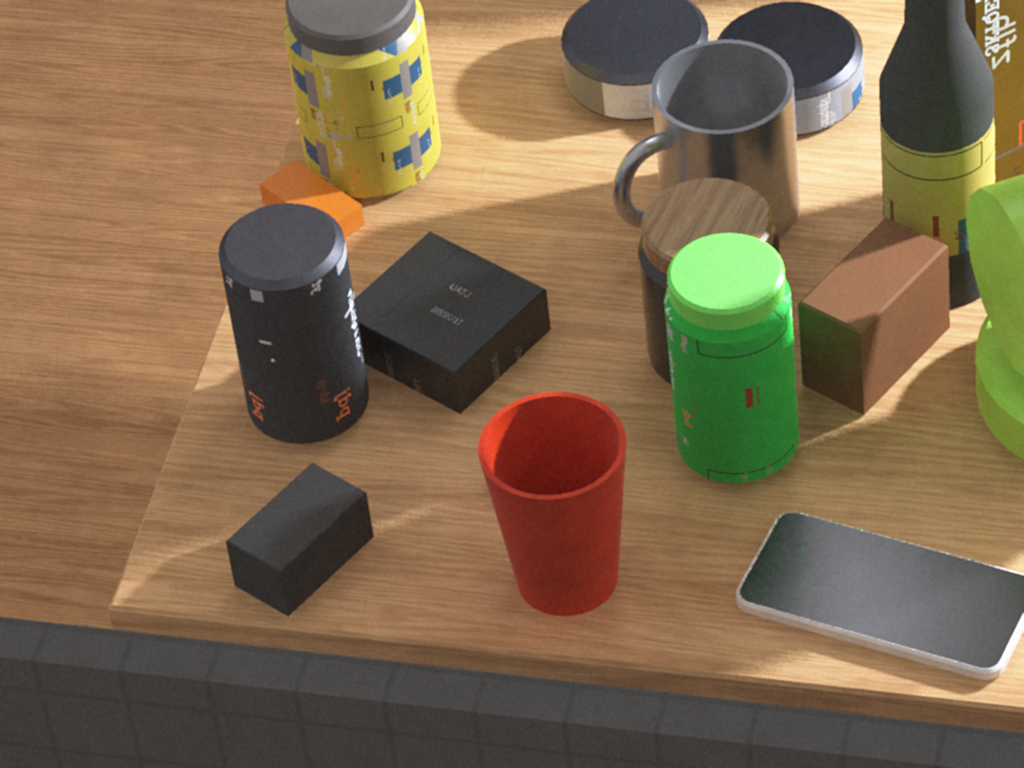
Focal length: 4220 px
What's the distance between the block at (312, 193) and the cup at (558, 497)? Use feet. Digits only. 1.2
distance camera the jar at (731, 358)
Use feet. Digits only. 7.0
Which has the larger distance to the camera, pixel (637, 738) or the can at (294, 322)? can at (294, 322)
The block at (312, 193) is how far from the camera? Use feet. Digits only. 7.8
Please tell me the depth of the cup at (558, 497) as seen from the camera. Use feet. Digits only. 6.8
